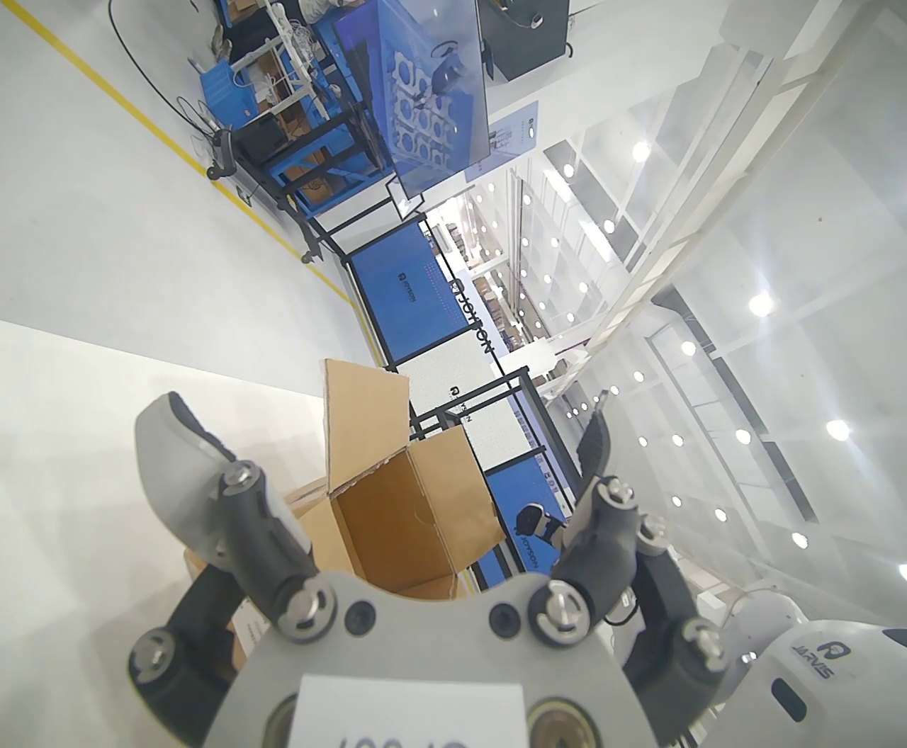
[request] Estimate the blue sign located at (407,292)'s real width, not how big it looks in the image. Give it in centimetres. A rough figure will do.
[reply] 86 centimetres
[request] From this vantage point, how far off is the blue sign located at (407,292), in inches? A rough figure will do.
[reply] 144 inches
